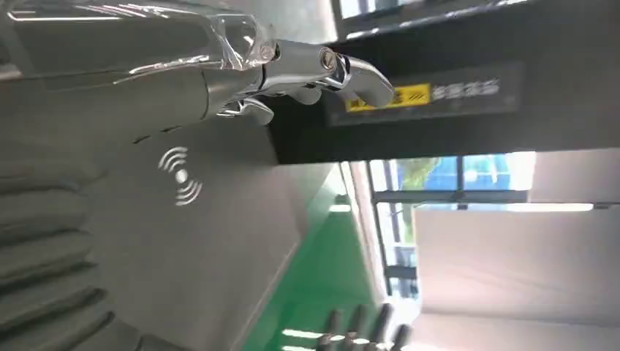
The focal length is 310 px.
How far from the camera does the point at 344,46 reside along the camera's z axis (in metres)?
0.351
